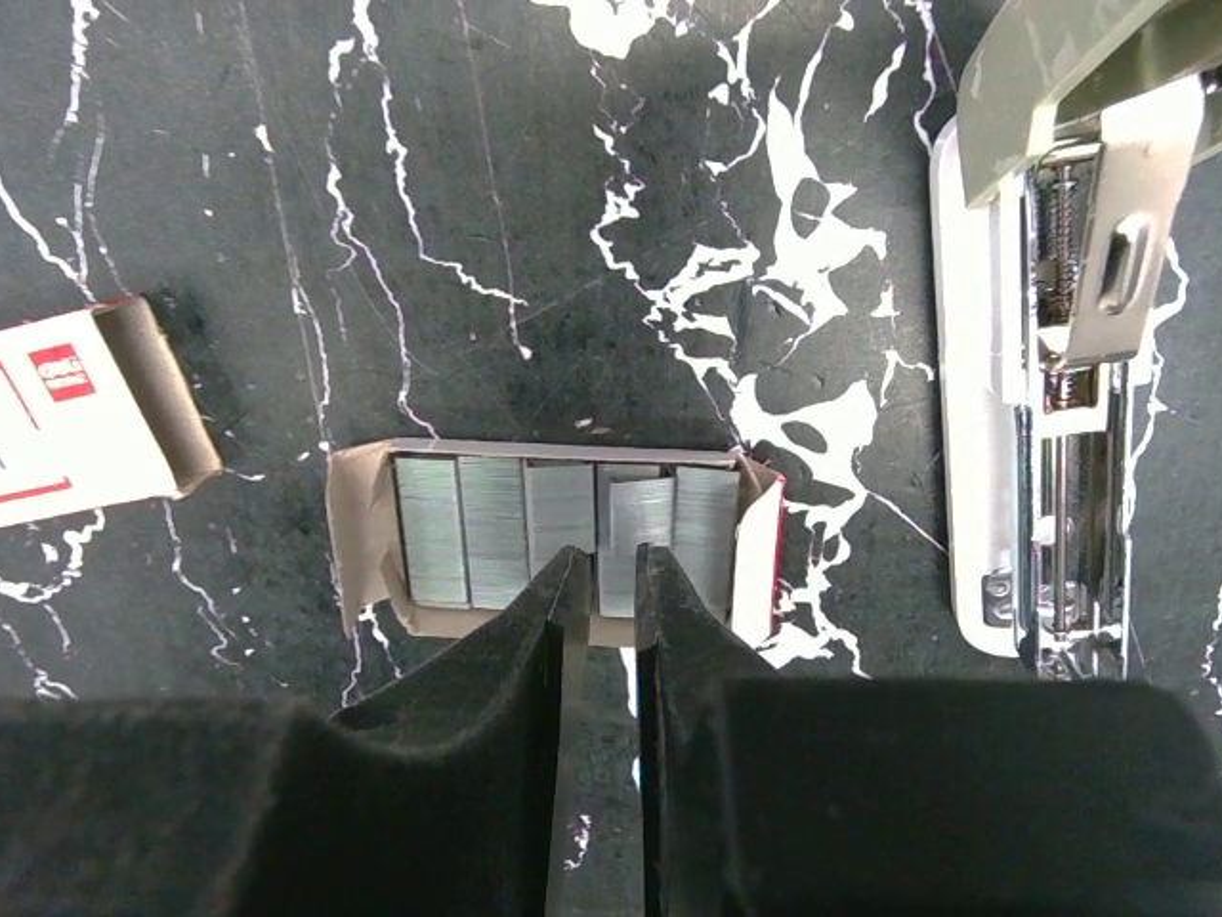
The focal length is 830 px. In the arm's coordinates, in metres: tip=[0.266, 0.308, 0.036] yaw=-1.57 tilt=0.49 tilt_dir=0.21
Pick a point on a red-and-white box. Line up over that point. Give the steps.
Red-and-white box: at (21, 425)
Where the gripper would land: (616, 531)
Gap right in the image ≈ -0.111 m
Gap up in the image ≈ 0.021 m
Image right, in the arm's axes = (cos(yaw), sin(yaw)) = (cos(-1.57), sin(-1.57)) = (0.001, -1.000)
Image up, in the arm's axes = (-sin(yaw), cos(yaw)) = (1.000, 0.001)
Move = gap right * image right + gap up * image up = -0.111 * (0.001, -1.000) + 0.021 * (1.000, 0.001) = (0.021, 0.111) m
Target = tip + move = (0.266, 0.308) + (0.021, 0.111) = (0.287, 0.419) m
Distance to move = sqrt(0.021^2 + 0.111^2) = 0.113 m
Lined up to begin with (within 0.02 m)? 0.113 >= 0.02, so no
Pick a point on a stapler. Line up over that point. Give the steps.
Stapler: at (1112, 90)
Where the gripper would land: (616, 531)
Gap right in the image ≈ 0.060 m
Gap up in the image ≈ 0.077 m
Image right, in the arm's axes = (cos(yaw), sin(yaw)) = (cos(-1.57), sin(-1.57)) = (0.001, -1.000)
Image up, in the arm's axes = (-sin(yaw), cos(yaw)) = (1.000, 0.001)
Move = gap right * image right + gap up * image up = 0.060 * (0.001, -1.000) + 0.077 * (1.000, 0.001) = (0.077, -0.060) m
Target = tip + move = (0.266, 0.308) + (0.077, -0.060) = (0.343, 0.248) m
Distance to move = sqrt(0.077^2 + (-0.060)^2) = 0.098 m
Lined up to begin with (within 0.02 m)? 0.098 >= 0.02, so no
